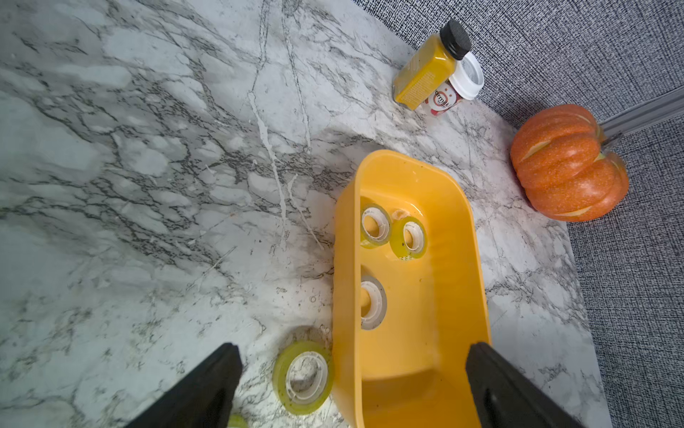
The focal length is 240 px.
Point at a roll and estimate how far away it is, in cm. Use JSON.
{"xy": [300, 402], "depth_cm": 18.2}
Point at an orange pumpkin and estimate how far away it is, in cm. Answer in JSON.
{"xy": [573, 180], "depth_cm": 40.6}
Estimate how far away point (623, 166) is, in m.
0.43
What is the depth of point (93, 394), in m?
0.14
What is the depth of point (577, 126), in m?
0.41
